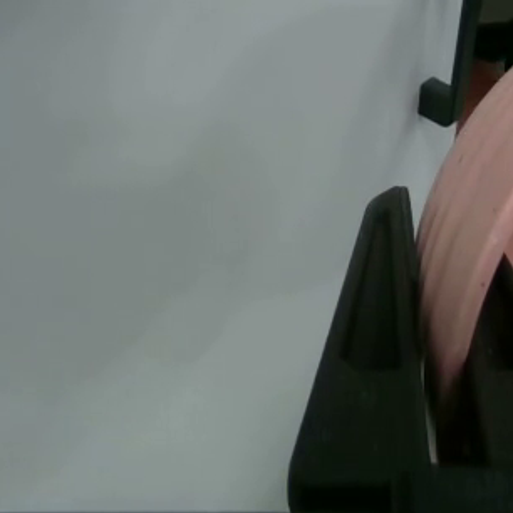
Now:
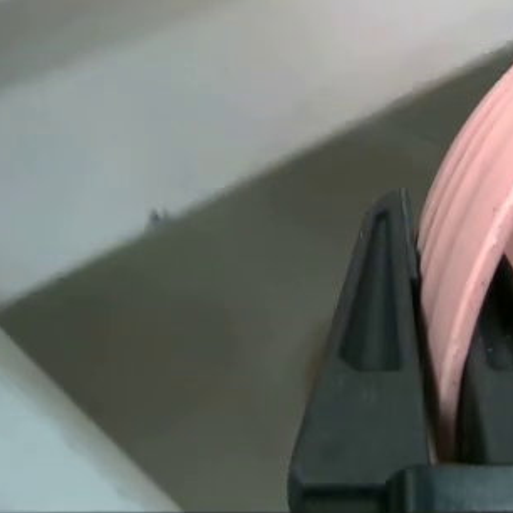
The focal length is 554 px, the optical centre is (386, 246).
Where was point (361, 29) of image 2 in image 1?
out of view
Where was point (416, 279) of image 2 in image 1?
on the gripper
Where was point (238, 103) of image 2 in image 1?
out of view
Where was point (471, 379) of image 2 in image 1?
on the gripper
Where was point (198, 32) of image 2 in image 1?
out of view
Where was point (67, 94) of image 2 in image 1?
out of view
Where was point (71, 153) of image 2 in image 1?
out of view
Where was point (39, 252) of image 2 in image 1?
out of view
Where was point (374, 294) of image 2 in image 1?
on the gripper
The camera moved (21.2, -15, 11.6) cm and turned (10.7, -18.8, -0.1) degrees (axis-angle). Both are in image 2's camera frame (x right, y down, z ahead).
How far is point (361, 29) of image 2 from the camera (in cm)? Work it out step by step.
Match in image 1: out of view, so can't triangulate
Depth ≈ 13.9 cm
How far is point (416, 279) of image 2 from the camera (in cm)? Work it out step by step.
Match in image 1: it moves with the camera, so can't triangulate
Depth ≈ 9.3 cm
